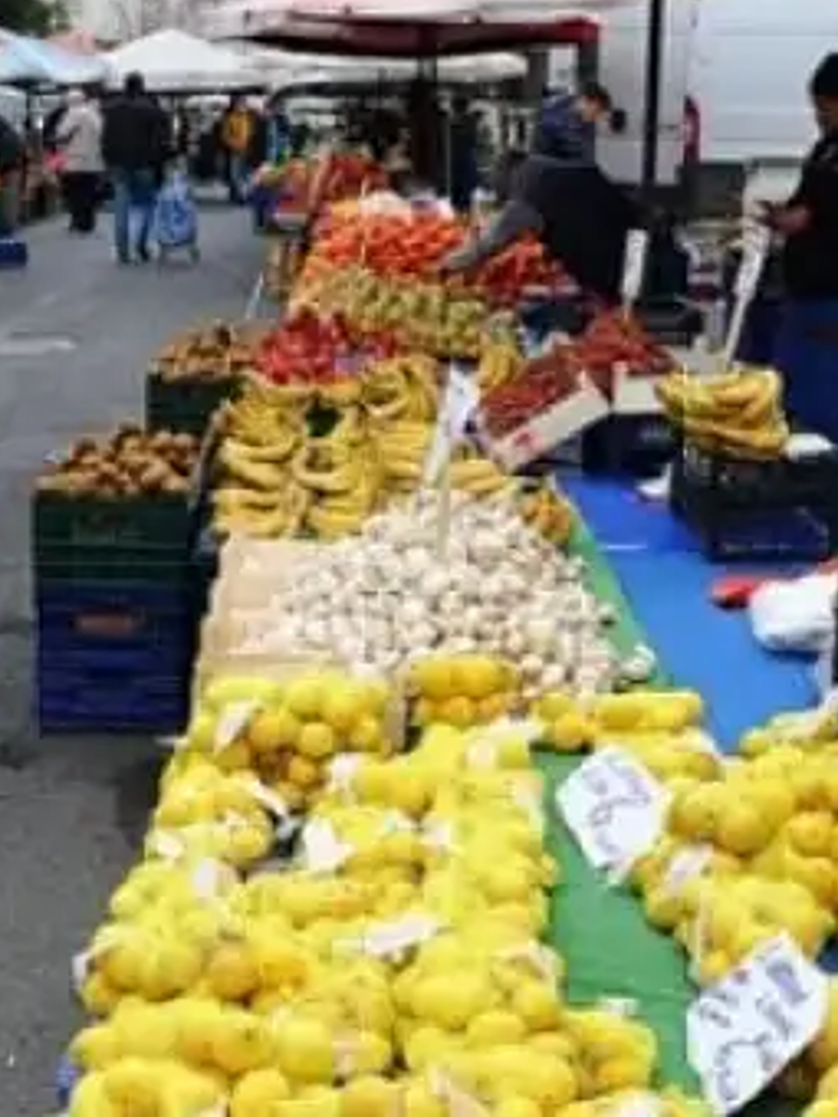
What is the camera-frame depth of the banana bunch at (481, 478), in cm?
581.2
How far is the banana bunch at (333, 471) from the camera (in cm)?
628.1
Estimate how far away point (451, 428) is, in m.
5.051
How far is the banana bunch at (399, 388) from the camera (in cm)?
718.0
